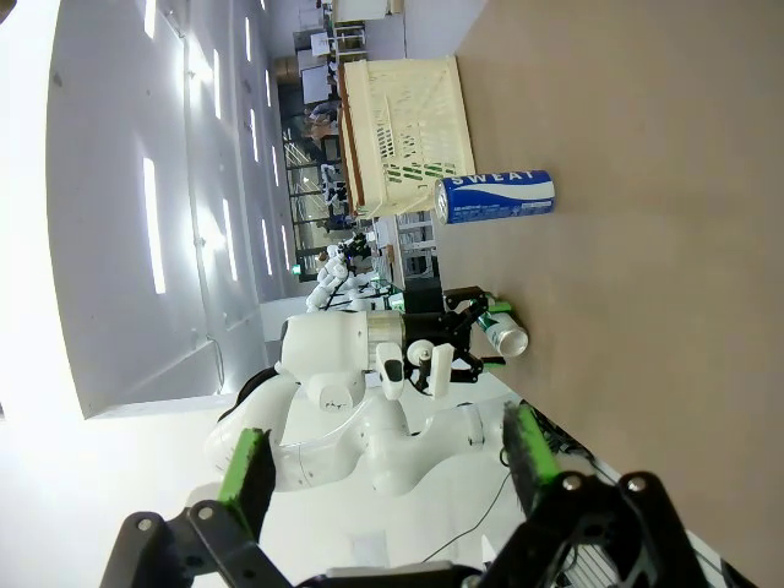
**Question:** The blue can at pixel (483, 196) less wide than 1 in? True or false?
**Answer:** false

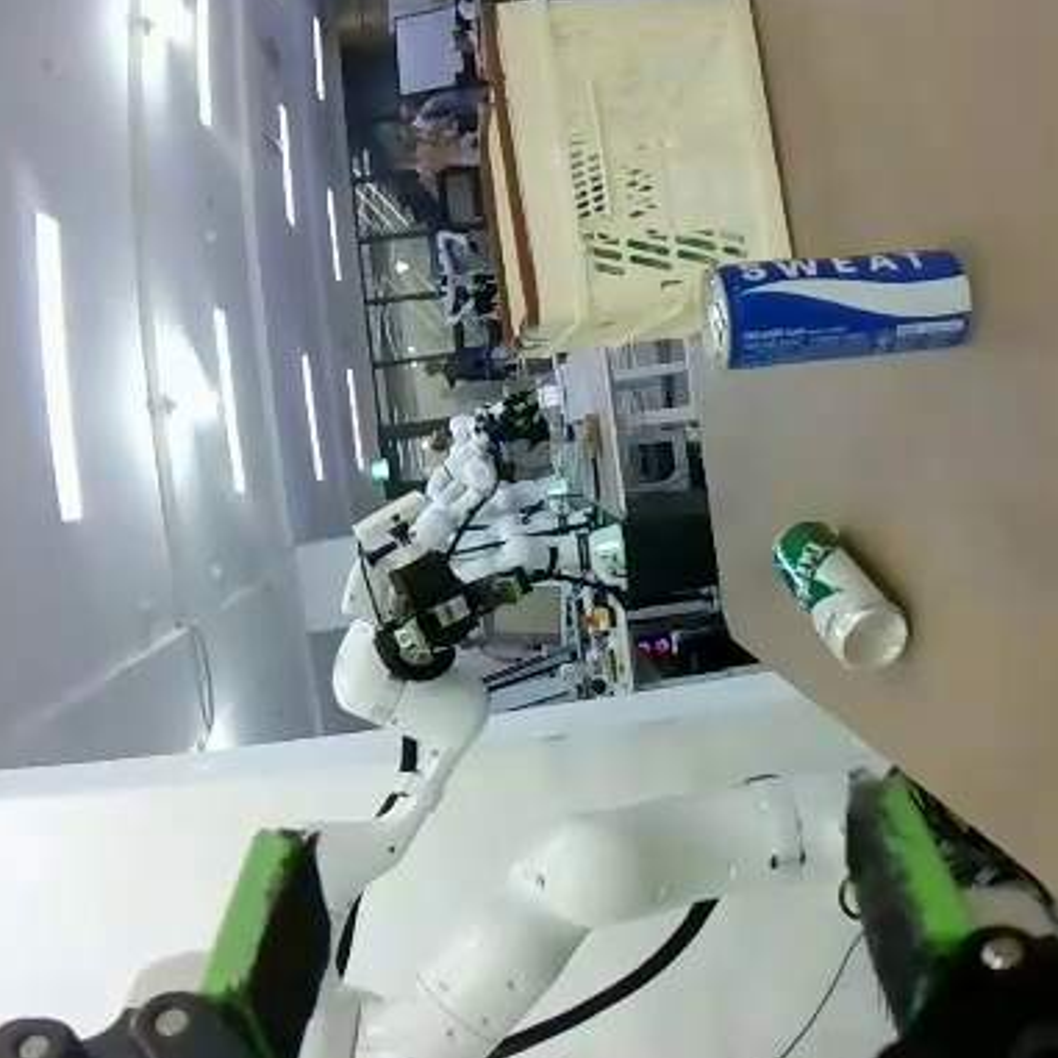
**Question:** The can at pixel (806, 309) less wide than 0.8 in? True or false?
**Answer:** false

